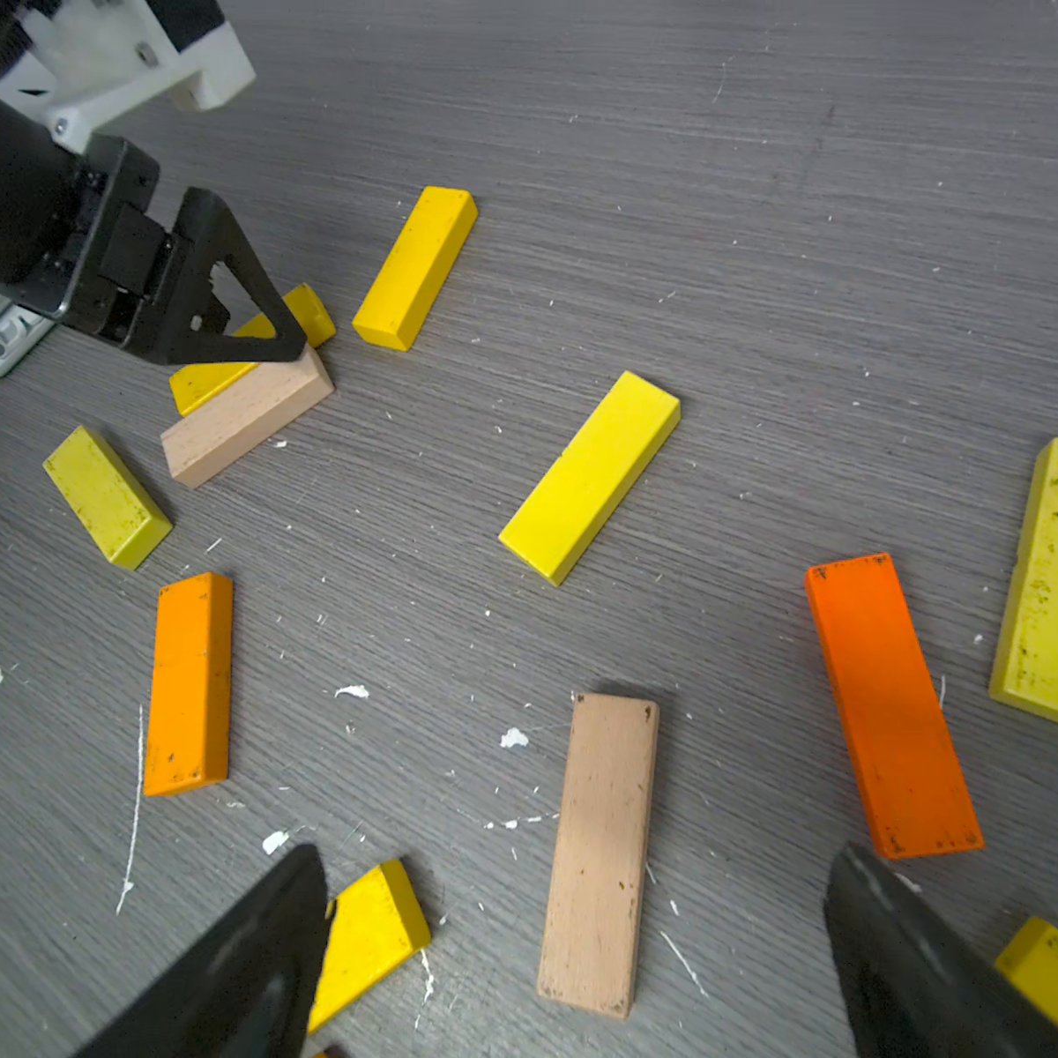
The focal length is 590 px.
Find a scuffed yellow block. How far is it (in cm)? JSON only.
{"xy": [122, 519], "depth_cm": 30.4}
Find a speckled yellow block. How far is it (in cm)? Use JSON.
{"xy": [381, 931], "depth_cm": 20.5}
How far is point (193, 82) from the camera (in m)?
0.250
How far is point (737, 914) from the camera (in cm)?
19.3
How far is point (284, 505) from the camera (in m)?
0.298
